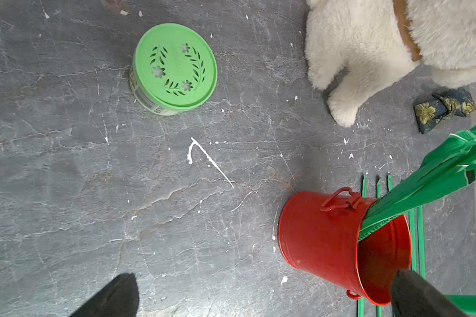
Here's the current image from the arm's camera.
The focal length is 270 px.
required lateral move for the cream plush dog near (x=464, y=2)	right
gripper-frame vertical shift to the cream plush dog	8.2 centimeters up
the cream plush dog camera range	25.5 centimeters
